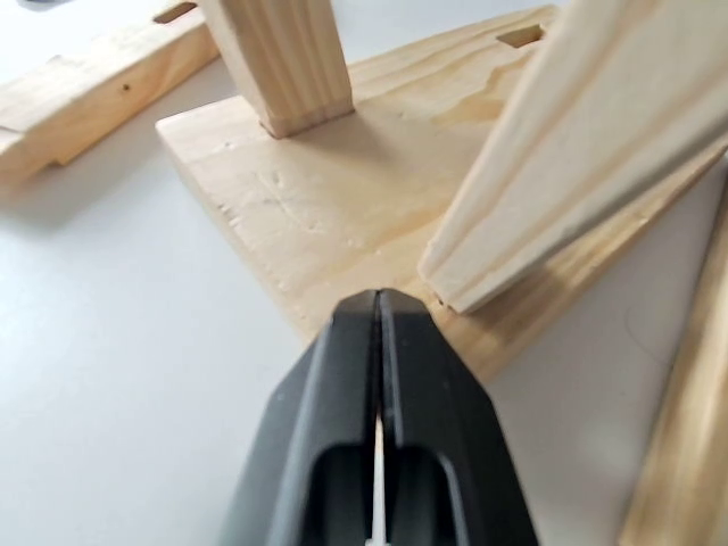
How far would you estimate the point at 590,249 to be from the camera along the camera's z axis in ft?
0.397

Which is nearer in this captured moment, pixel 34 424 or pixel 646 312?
pixel 34 424

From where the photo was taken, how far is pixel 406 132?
0.458 feet

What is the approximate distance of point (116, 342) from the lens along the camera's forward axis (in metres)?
0.107

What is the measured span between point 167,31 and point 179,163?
0.275ft

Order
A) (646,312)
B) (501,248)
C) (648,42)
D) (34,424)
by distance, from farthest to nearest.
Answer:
1. (646,312)
2. (34,424)
3. (501,248)
4. (648,42)

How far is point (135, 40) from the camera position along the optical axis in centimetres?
15.7

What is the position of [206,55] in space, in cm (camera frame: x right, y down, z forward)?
(-8.6, -12.1, 18.0)

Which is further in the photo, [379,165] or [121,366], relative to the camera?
[379,165]

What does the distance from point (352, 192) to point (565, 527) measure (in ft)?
0.387

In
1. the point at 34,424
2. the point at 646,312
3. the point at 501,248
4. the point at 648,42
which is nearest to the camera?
the point at 648,42

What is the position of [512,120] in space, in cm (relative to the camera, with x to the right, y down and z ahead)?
(2.3, -2.8, 5.7)

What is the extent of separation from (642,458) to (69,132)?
0.231 m

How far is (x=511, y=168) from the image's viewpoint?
0.200 feet

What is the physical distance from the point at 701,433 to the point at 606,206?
0.298 ft

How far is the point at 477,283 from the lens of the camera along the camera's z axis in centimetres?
9.0

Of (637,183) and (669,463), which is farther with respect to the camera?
(669,463)

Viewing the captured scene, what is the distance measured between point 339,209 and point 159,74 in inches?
4.77

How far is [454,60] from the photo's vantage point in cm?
16.7

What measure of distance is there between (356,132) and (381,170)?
23 mm

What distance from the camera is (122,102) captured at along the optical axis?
0.150 meters

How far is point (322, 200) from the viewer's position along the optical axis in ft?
0.396

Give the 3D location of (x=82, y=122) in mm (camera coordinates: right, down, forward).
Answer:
(-116, -67, 138)
